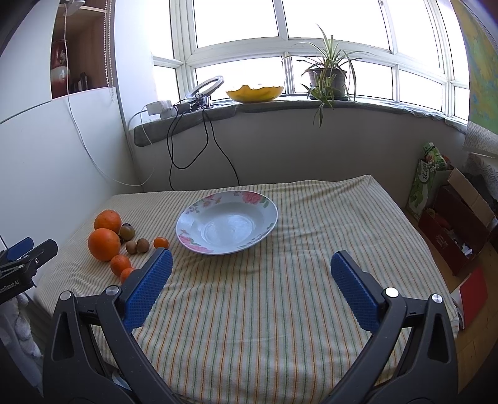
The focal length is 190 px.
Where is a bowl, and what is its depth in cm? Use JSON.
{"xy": [246, 96], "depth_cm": 54.1}
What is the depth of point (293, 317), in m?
0.185
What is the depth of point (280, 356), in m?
0.146
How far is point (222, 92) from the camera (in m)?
1.210
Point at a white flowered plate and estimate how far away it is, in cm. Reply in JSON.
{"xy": [227, 222], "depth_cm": 35.7}
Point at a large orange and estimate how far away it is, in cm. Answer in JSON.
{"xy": [108, 219], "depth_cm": 33.9}
